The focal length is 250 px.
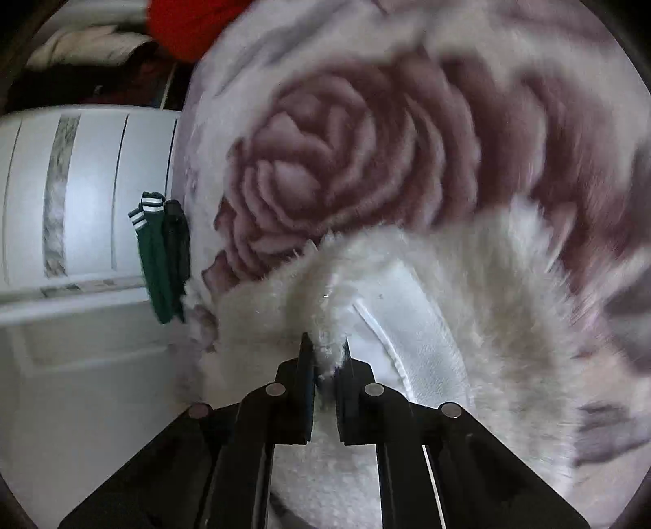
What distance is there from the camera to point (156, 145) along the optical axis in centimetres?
98.8

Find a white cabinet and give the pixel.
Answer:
(77, 195)

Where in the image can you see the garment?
(467,293)

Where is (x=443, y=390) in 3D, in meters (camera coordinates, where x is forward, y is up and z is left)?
(0.126, -0.067, -0.071)

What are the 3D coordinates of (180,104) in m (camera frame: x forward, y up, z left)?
(1.094, 1.097, 0.910)

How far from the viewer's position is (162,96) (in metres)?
1.00

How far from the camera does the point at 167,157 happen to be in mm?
1050

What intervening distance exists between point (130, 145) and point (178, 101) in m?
0.48

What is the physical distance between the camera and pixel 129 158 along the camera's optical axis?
89.9cm

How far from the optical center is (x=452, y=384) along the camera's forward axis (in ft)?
0.41

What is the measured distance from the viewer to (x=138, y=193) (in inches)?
38.82

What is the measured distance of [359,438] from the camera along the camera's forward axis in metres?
0.07

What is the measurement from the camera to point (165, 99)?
1016 mm
